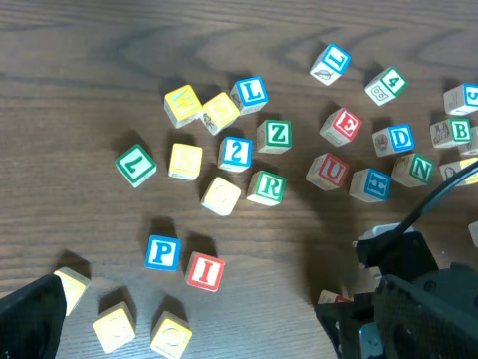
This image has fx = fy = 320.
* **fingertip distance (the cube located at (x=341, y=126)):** 32.3 cm
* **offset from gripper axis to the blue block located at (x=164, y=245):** left: 4.9 cm / down: 12.1 cm
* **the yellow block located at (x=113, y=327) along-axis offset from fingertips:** 13.2 cm
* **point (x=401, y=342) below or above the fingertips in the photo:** below
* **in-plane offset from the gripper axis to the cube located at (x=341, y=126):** right: 14.2 cm / down: 3.5 cm
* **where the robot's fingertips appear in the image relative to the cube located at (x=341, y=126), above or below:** below
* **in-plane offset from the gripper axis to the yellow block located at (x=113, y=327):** left: 9.3 cm / down: 17.6 cm
